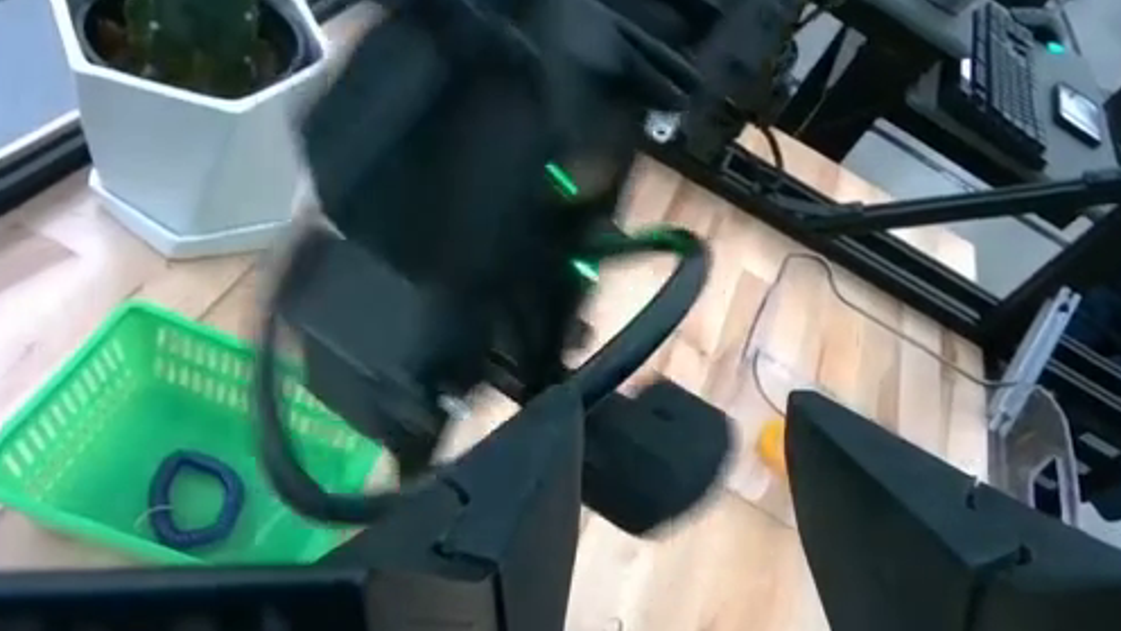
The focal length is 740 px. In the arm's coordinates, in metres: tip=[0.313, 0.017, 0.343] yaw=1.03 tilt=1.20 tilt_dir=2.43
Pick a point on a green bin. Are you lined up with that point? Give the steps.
Green bin: pixel (145, 446)
Where the gripper would land if lowered vertically: below the image
Offset right in the image ≈ -0.146 m
Offset up in the image ≈ 0.158 m
Image right, in the arm's axes = (cos(yaw), sin(yaw)) = (cos(1.03), sin(1.03)) = (0.515, 0.857)
Image up, in the arm's axes = (-sin(yaw), cos(yaw)) = (-0.857, 0.515)
Move = offset right · image right + offset up · image up = -0.146 · (0.515, 0.857) + 0.158 · (-0.857, 0.515) = (-0.211, -0.044) m
New position = tip + move = (0.313, 0.017) + (-0.211, -0.044) = (0.102, -0.027) m
Distance to move = √((-0.211)² + (-0.044)²) = 0.216 m
Lined up (within 0.02 m)? 0.216 ≥ 0.02, so no
